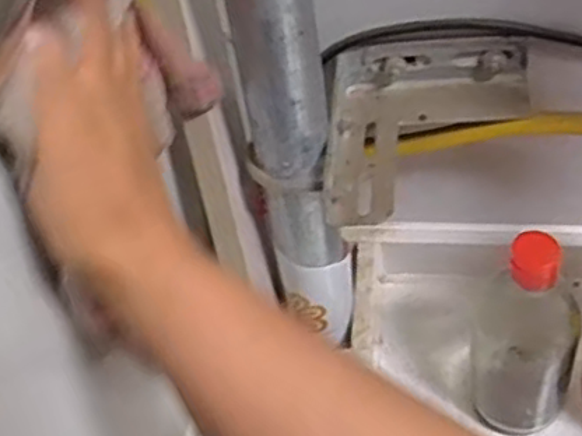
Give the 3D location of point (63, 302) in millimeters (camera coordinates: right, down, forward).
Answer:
(-102, 36, 385)

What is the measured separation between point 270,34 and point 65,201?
6.58 inches

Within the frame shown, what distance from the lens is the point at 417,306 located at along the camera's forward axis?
0.70 meters

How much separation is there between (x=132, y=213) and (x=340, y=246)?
0.975 ft

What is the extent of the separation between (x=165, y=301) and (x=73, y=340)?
0.332 feet

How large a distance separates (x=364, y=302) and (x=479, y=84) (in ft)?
0.65

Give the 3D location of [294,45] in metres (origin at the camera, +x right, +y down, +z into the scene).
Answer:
(0.003, -0.096, 0.437)

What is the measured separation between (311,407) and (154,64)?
21.4 cm

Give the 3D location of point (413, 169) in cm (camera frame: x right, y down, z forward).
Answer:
(10.2, -4.2, 65.7)

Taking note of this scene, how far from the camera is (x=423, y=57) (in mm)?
558

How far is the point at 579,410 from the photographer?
24.35 inches

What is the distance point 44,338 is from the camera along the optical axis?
0.37m

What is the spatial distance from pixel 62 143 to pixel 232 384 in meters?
0.11

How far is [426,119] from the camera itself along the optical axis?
555 mm

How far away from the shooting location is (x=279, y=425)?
307mm

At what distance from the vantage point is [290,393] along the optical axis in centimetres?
31.0

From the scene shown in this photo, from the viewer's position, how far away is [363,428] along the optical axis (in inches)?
11.90

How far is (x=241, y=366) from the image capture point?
0.31 meters
